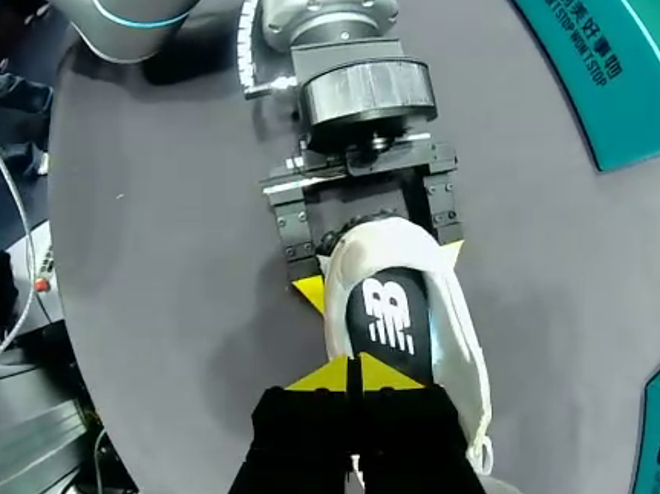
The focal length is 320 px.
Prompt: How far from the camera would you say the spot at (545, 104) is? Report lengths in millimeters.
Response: 269 mm.

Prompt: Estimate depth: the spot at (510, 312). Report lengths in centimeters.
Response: 25.6 cm.

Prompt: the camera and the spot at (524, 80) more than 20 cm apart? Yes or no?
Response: Yes.

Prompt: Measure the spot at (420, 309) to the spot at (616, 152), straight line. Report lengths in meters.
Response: 0.270 m.

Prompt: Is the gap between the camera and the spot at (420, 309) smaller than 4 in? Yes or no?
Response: No.

